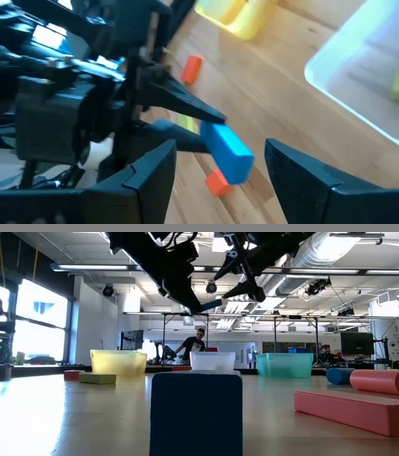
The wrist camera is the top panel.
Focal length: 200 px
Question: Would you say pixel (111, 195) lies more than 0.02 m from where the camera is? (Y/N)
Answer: Y

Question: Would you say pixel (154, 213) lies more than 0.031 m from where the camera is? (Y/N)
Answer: Y

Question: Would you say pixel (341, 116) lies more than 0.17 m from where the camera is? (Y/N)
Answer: Y

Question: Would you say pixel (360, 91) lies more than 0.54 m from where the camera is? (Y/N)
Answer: N

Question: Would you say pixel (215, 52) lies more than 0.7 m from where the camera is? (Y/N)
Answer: N

